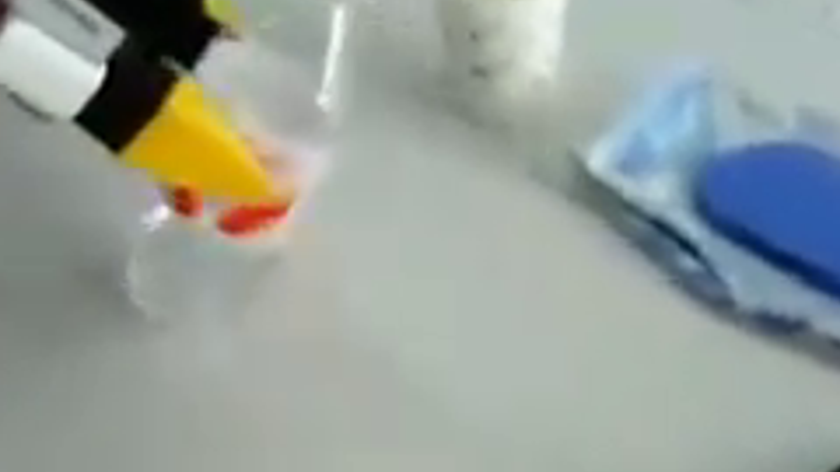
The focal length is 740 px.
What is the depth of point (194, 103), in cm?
21.4
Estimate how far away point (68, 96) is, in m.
0.190
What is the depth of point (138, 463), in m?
0.264
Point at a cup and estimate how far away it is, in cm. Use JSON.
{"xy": [488, 40], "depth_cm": 34.4}
